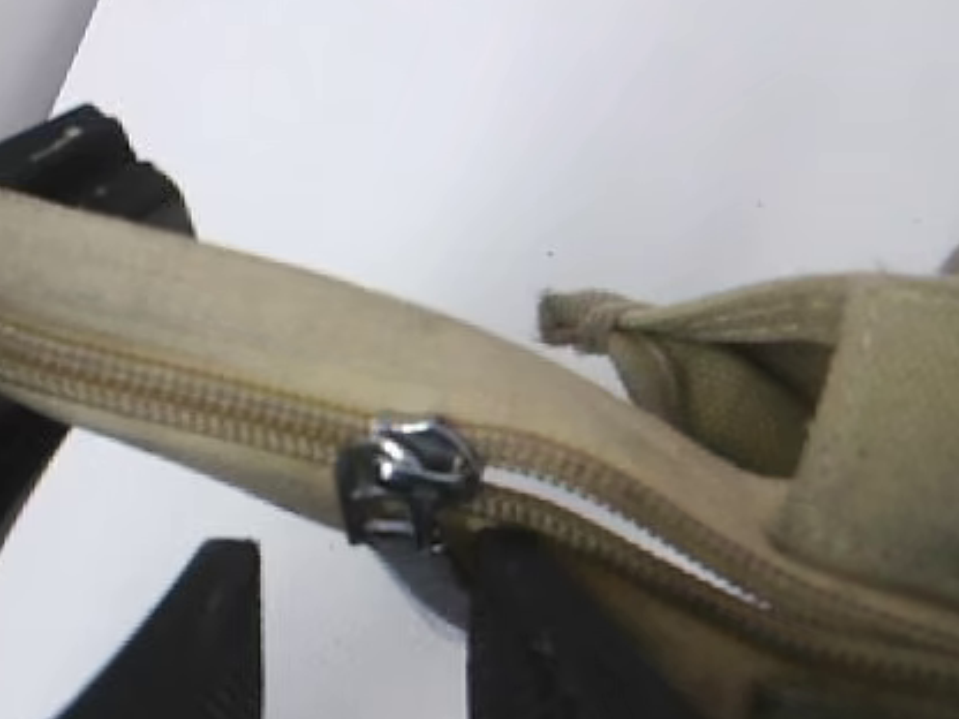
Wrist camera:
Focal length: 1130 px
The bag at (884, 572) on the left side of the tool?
no
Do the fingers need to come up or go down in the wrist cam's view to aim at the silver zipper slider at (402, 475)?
up
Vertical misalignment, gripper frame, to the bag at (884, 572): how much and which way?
0.9 cm up
